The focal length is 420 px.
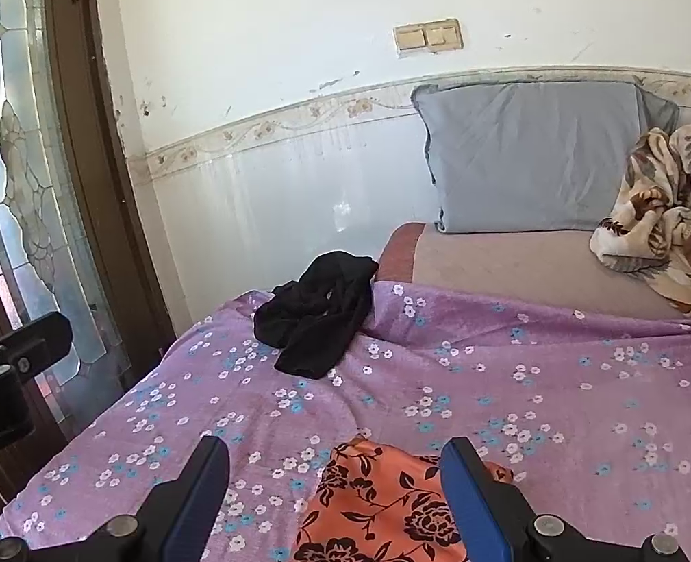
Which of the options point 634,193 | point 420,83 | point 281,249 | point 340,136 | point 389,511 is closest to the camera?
point 389,511

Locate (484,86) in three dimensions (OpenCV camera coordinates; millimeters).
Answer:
(325, -463, 873)

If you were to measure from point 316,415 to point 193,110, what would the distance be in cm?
104.0

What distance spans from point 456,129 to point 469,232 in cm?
24.4

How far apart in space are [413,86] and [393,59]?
0.303ft

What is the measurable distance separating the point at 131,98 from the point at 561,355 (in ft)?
4.924

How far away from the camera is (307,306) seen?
960 mm

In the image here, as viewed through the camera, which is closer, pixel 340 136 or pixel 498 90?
pixel 498 90

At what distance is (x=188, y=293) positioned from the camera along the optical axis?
1.482 meters

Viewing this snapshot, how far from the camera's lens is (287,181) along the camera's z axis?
1201mm

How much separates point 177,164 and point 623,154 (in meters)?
1.305

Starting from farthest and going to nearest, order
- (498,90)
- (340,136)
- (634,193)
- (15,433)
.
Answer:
(340,136) → (498,90) → (634,193) → (15,433)

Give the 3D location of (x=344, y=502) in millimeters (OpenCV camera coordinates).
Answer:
(1, 249, 428)

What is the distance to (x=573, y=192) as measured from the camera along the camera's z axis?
2.739ft

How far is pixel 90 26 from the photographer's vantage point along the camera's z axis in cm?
104.6

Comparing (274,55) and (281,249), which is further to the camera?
(281,249)

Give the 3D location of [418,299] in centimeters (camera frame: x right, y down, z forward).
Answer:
(15.2, 3.7, 86.7)

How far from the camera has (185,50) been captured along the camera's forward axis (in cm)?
114.9

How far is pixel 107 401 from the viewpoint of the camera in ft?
3.743

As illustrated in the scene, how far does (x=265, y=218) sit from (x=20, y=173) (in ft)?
2.516

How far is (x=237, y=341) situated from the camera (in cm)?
99.5

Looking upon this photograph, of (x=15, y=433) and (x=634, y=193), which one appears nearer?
(x=15, y=433)

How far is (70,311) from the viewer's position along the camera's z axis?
1048 mm
